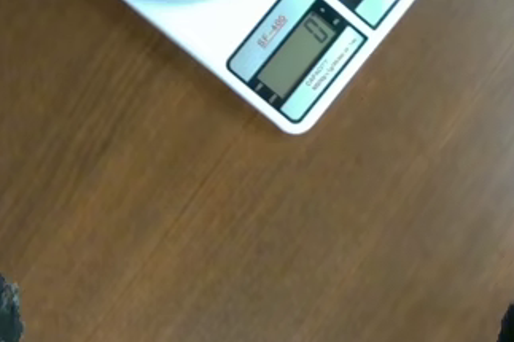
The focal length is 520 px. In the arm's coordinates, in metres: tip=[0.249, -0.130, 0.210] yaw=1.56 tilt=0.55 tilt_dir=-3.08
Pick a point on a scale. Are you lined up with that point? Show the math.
Scale: pixel (307, 27)
Going straight down, the gripper lands at: (281, 227)
Offset right in the image ≈ 0.015 m
Offset up in the image ≈ 0.118 m
Image right, in the arm's axes = (cos(yaw), sin(yaw)) = (cos(1.56), sin(1.56)) = (0.011, 1.000)
Image up, in the arm's axes = (-sin(yaw), cos(yaw)) = (-1.000, 0.011)
Move = offset right · image right + offset up · image up = 0.015 · (0.011, 1.000) + 0.118 · (-1.000, 0.011) = (-0.118, 0.016) m
Target = tip + move = (0.249, -0.130) + (-0.118, 0.016) = (0.131, -0.114) m
Distance to move = √((-0.118)² + 0.016²) = 0.119 m
Lined up (within 0.02 m)? 0.119 ≥ 0.02, so no
